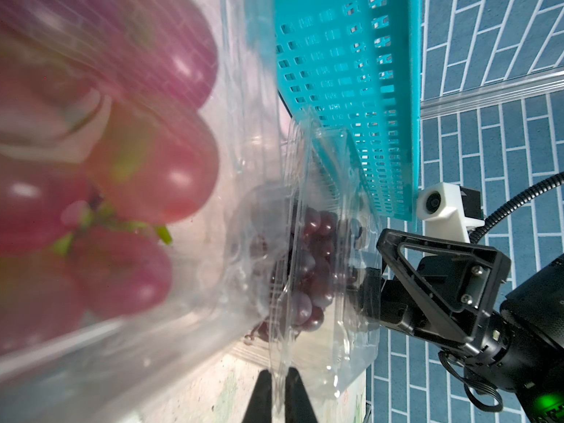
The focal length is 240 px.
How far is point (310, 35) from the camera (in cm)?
15.6
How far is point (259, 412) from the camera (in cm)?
6.8
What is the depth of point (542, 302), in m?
0.194
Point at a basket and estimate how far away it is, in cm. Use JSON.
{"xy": [348, 46], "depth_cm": 15.3}
